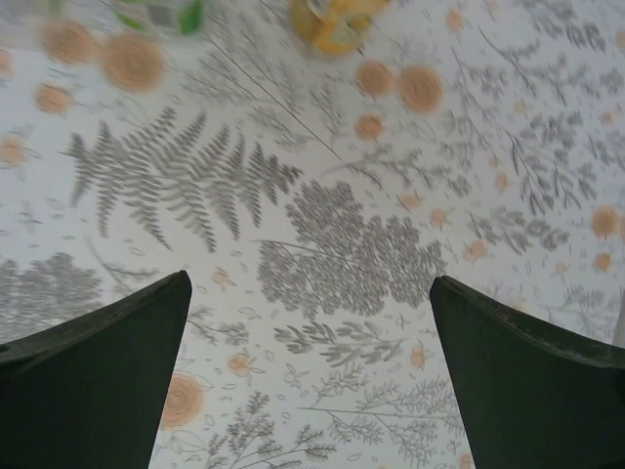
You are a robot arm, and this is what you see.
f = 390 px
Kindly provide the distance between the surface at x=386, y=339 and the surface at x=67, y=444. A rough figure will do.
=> ~26 cm
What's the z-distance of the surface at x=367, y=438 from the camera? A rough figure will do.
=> ~31 cm
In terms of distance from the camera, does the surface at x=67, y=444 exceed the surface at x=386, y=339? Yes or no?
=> no
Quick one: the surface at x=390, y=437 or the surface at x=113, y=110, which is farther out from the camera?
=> the surface at x=390, y=437
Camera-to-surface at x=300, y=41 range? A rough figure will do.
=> ~29 cm
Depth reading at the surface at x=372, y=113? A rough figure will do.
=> ~30 cm
